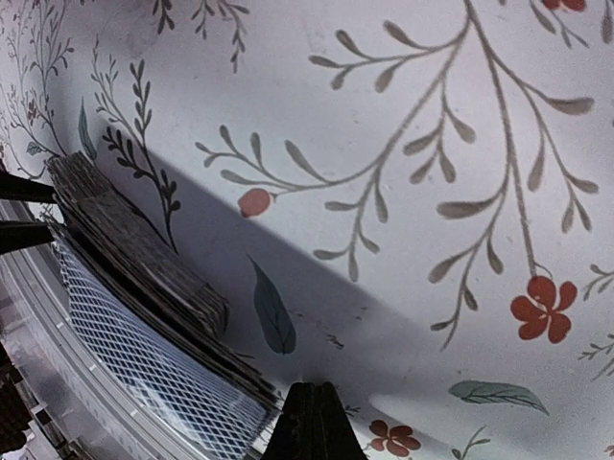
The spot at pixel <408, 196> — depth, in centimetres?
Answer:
Depth: 6.8 centimetres.
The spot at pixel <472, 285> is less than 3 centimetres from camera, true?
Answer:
Nope.
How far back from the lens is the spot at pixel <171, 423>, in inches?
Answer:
Its depth is about 3.5 inches.
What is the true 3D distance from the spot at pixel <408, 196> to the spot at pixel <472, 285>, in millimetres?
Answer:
Roughly 25 millimetres in a straight line.
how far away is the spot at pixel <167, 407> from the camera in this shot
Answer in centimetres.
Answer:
Close to 8.7 centimetres.
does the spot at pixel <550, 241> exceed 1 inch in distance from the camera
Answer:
Yep.
